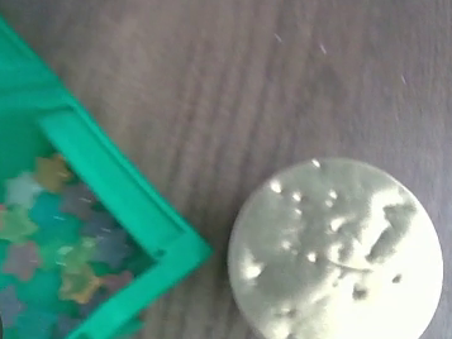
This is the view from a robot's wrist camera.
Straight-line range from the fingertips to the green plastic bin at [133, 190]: 6.1 inches.
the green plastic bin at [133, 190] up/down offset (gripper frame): Down: 2.2 inches.
